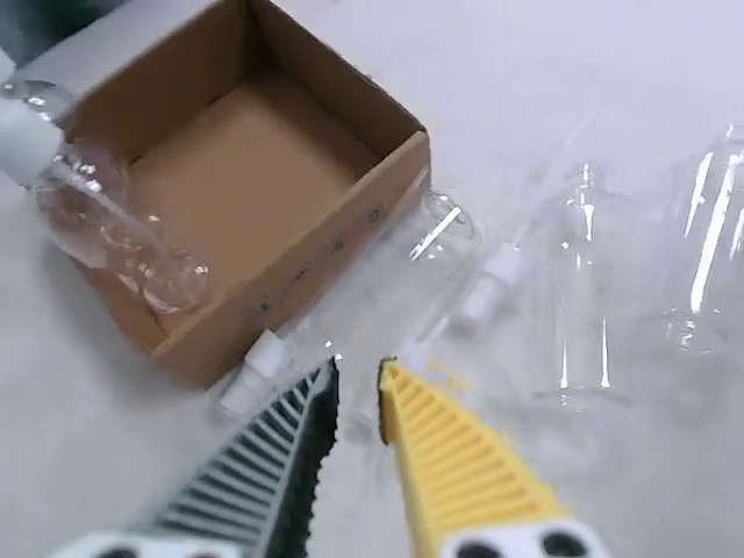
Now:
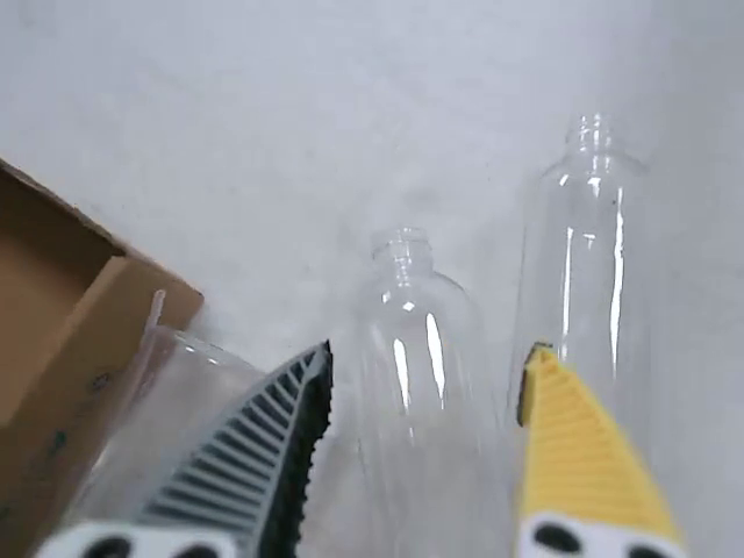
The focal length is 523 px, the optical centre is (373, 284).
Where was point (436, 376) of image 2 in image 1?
[574, 264]
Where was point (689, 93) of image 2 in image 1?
out of view
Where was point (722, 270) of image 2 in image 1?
out of view
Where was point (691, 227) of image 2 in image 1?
out of view
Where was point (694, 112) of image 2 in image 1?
out of view
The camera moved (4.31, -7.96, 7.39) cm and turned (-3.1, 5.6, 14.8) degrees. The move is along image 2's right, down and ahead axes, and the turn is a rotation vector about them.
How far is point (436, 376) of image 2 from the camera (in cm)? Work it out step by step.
Match in image 1: (574, 264)
Lens distortion: small
With the camera's turn undone = (574, 264) rotated by (3.1, -5.6, -14.8) degrees = (504, 194)
Shift in y = 194 - 376 = -182 px
Pixels from centre = 194 - 284 = -90 px
Depth = (focal length * move down - pixels from centre * move ahead) / shift = (523 * (-7.96) - (-90) * 7.39) / (-182) = (-4163.08 - (-665.1)) / (-182) = -3497.98 / (-182) = 19.2 cm
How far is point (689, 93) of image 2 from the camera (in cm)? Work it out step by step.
Match in image 1: out of view, so can't triangulate
Depth ~ 21.2 cm
